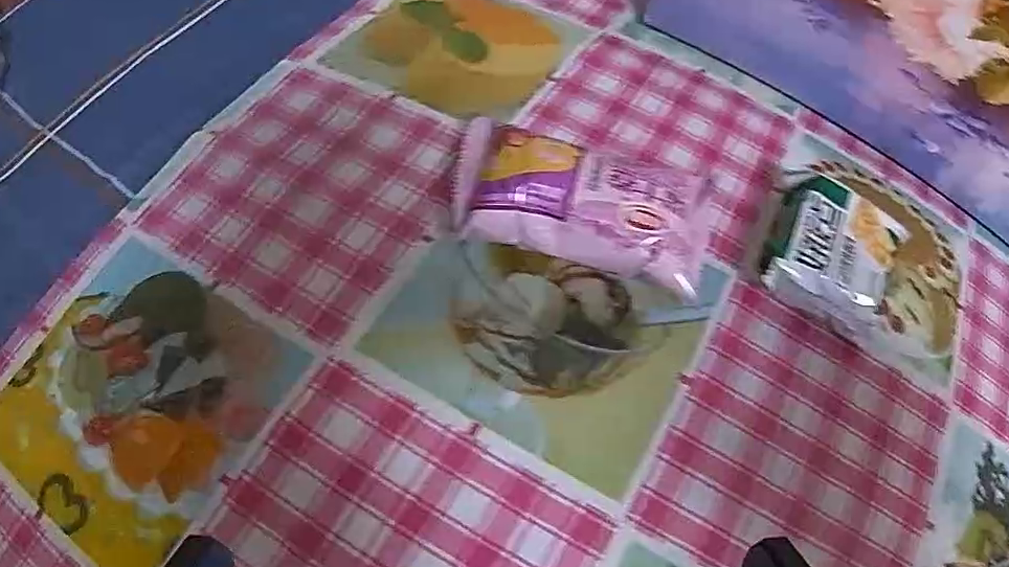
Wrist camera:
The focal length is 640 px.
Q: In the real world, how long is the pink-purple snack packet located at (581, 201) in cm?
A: 11.0
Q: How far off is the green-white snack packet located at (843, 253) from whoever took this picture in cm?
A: 24.7
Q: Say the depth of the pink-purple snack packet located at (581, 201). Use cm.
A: 23.6
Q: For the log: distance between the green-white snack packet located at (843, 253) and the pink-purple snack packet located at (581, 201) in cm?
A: 12.2
